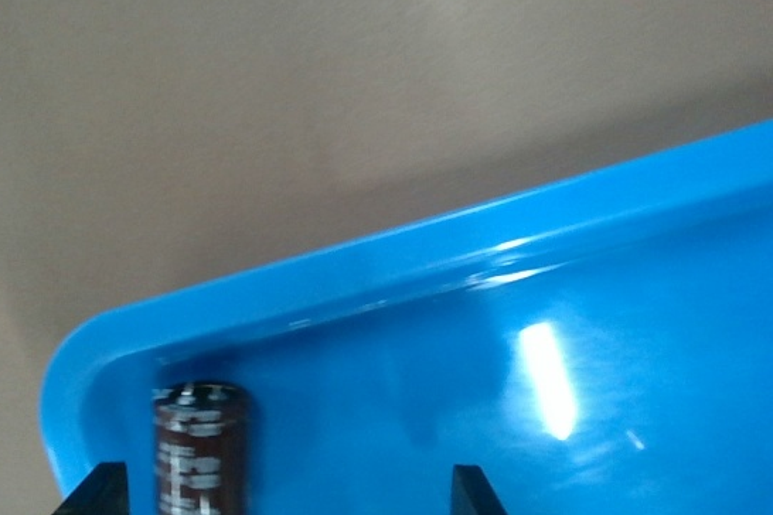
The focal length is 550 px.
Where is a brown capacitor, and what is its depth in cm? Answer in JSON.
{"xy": [200, 467], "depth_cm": 15.8}
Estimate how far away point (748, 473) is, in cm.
16.5
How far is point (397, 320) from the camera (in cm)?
17.2
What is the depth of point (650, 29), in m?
0.152
